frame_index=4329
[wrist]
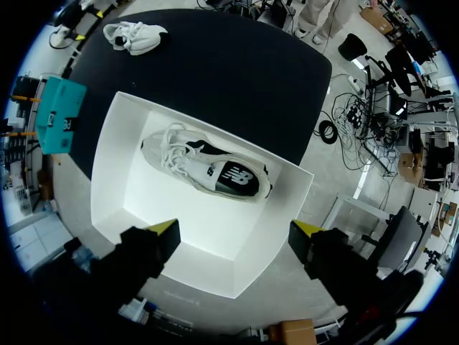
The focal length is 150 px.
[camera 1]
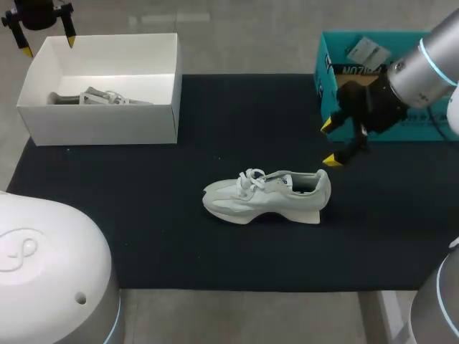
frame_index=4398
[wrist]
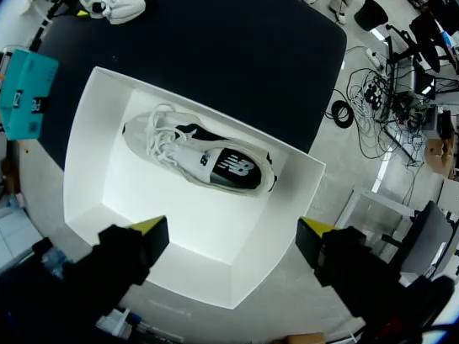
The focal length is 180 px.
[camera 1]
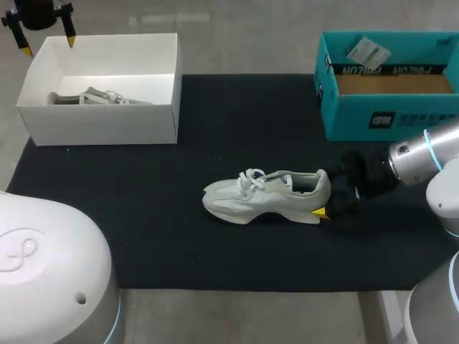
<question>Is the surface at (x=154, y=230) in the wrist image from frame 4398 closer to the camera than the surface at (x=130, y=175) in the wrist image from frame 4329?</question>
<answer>yes</answer>
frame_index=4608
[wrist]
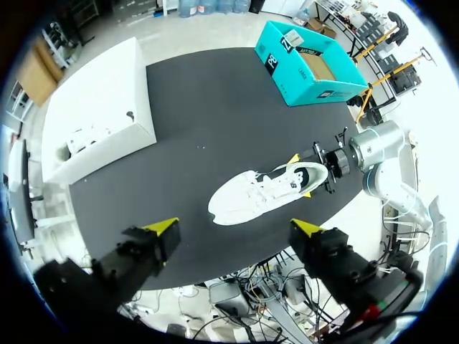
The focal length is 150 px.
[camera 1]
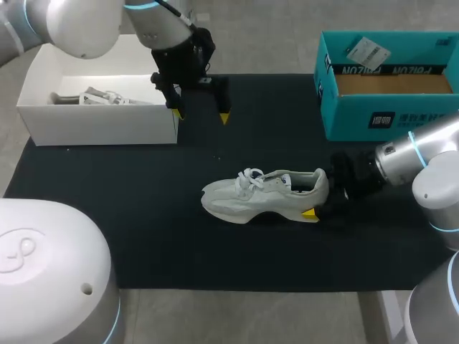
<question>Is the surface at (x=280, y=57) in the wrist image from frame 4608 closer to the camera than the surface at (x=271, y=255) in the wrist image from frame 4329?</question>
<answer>no</answer>
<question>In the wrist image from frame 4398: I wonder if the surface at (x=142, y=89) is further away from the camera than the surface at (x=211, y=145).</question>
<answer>yes</answer>
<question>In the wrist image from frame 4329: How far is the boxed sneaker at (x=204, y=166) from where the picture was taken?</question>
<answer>24.7 cm</answer>
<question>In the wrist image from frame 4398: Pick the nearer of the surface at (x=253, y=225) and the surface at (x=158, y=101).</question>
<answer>the surface at (x=158, y=101)</answer>
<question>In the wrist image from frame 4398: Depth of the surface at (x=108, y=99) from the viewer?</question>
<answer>25.7 cm</answer>
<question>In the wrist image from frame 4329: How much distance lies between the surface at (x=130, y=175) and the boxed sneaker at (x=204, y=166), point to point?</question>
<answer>25.7 cm</answer>
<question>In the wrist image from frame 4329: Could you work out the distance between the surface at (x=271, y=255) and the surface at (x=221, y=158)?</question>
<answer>19.4 cm</answer>
